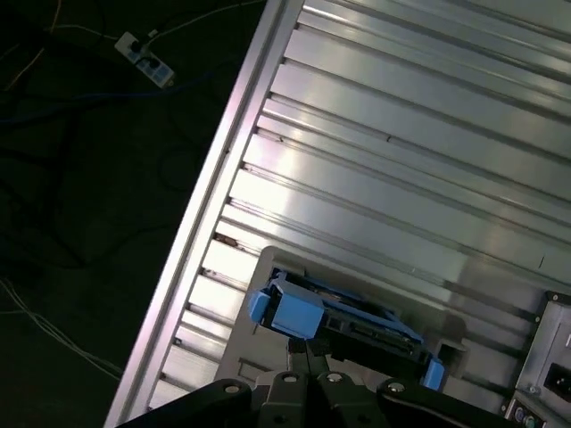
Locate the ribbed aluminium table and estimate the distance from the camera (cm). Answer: column 401, row 135, 36.4 cm
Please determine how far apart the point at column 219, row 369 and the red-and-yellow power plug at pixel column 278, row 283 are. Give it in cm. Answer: not in this picture
